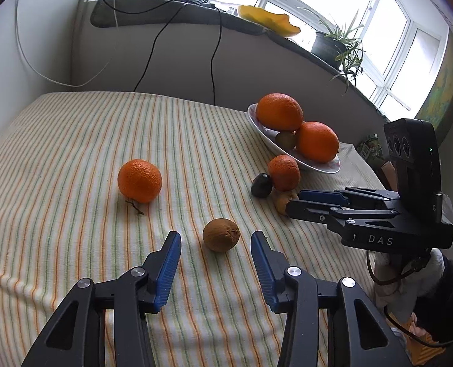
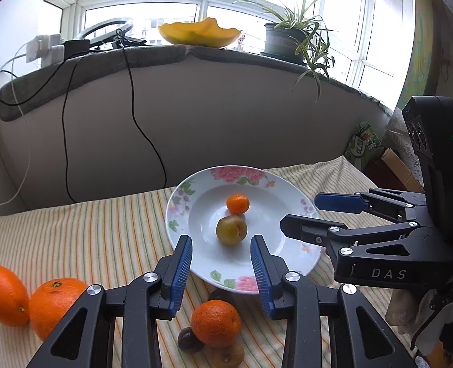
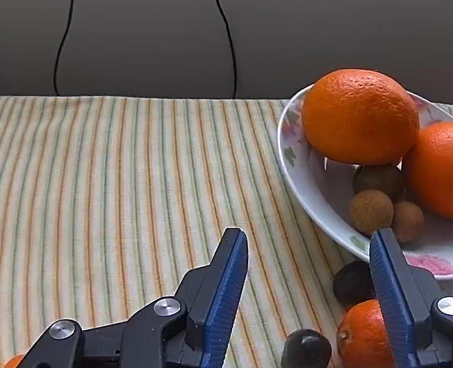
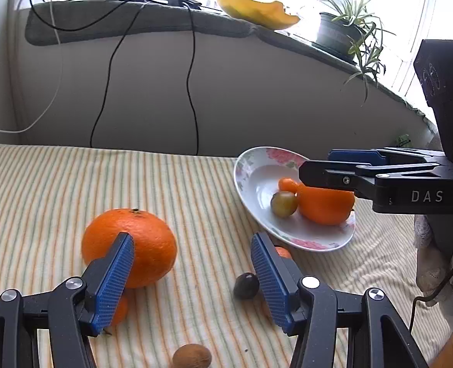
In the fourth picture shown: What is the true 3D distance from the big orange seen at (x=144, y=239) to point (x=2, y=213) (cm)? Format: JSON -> {"estimate_cm": 17.5}
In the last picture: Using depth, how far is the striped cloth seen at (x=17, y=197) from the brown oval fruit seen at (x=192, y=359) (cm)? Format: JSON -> {"estimate_cm": 23.5}
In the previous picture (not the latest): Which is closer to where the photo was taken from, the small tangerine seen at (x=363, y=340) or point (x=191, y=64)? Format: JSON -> {"estimate": "small tangerine seen at (x=363, y=340)"}
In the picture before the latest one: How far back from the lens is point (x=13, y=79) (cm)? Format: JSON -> {"estimate_cm": 40.6}
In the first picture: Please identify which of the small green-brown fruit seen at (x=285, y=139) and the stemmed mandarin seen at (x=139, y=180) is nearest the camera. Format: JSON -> {"estimate": "stemmed mandarin"}
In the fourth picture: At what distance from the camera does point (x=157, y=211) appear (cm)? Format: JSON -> {"estimate_cm": 23.9}
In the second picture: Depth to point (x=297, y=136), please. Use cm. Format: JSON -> {"estimate_cm": 56.7}
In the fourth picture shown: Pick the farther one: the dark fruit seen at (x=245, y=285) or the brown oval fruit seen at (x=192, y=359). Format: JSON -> {"estimate": "dark fruit"}
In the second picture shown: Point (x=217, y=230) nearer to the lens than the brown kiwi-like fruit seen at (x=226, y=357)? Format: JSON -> {"estimate": false}
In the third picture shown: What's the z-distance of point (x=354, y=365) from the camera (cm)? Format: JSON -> {"estimate_cm": 14.3}
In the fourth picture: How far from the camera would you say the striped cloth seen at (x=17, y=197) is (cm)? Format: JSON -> {"estimate_cm": 18.2}
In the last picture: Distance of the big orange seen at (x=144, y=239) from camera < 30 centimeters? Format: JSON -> {"estimate": true}
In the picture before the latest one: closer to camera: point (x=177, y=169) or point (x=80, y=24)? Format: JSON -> {"estimate": "point (x=177, y=169)"}
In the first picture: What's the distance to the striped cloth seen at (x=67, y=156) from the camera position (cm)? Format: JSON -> {"estimate_cm": 14.0}
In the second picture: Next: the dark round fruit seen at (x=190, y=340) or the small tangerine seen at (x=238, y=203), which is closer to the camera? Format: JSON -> {"estimate": "dark round fruit"}
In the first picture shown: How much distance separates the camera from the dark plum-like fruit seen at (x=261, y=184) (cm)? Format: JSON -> {"estimate_cm": 18.9}
